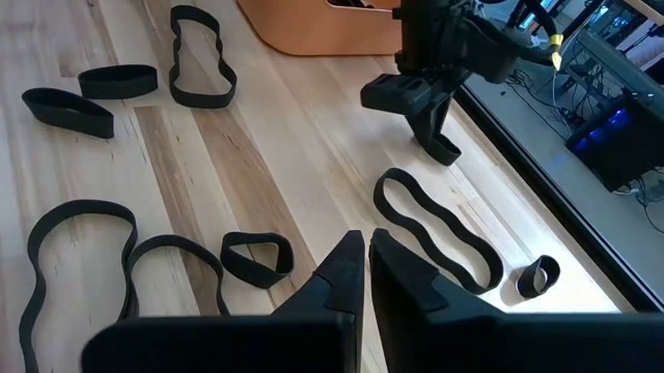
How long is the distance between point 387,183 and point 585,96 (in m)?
3.189

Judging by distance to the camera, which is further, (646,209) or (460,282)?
(646,209)

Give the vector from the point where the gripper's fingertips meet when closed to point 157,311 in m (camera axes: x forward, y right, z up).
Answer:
(0.093, -0.120, -0.057)

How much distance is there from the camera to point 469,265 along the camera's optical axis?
12.36 inches

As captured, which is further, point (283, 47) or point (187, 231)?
point (283, 47)

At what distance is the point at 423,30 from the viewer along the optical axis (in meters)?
0.301

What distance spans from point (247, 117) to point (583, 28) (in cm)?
333.6

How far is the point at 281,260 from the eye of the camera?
0.814ft

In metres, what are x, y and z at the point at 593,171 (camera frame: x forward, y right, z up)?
(2.405, 1.842, 0.109)

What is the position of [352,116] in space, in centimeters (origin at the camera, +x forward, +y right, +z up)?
(38.2, 1.6, 7.9)

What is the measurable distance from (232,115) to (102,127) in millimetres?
106

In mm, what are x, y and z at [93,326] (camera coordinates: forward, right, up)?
(187, -137, -79)

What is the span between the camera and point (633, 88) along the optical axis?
2243 millimetres

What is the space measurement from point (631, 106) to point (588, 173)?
49.2 cm

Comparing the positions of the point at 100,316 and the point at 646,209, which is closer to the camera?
the point at 100,316

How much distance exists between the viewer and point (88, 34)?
0.311 meters

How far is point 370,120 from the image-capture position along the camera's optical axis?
15.34 inches

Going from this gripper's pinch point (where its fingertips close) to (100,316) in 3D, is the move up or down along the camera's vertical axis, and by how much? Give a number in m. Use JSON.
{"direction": "down", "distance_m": 0.056}

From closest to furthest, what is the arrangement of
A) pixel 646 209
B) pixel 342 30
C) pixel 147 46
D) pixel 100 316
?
pixel 100 316
pixel 147 46
pixel 342 30
pixel 646 209

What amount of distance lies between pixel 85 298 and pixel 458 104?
47.2cm

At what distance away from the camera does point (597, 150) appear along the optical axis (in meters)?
2.373

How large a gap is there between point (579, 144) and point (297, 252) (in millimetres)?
2875

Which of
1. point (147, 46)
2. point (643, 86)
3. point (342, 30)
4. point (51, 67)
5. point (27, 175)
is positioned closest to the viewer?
point (27, 175)

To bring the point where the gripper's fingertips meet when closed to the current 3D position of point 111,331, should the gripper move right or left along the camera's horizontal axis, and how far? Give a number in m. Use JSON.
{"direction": "left", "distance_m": 0.034}

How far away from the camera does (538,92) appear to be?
289.5cm

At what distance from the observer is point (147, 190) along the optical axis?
9.64 inches

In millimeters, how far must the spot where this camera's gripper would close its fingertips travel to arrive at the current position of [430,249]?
211
